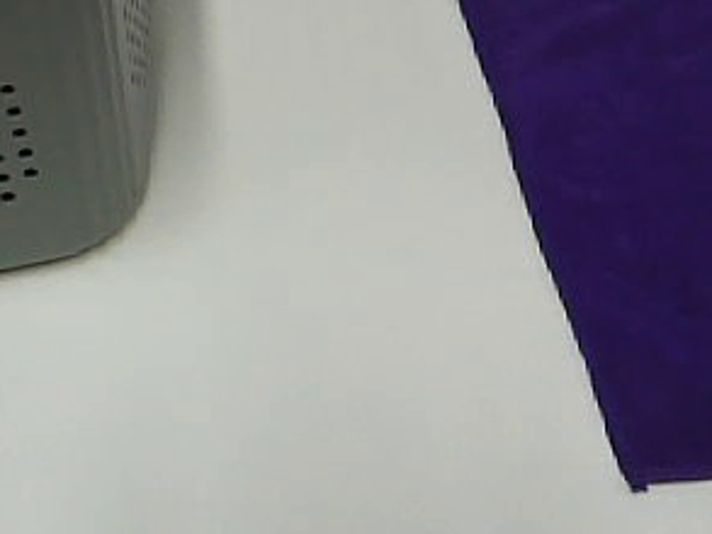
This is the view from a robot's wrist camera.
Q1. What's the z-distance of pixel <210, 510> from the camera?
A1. roughly 40.9 centimetres

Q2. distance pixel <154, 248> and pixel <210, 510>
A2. roughly 12.0 centimetres

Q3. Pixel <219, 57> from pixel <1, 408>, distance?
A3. roughly 20.5 centimetres

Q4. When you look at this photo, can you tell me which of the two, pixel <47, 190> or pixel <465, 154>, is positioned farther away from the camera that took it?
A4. pixel <465, 154>

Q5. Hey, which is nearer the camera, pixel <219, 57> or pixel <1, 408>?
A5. pixel <1, 408>

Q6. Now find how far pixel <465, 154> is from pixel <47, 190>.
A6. roughly 18.0 centimetres

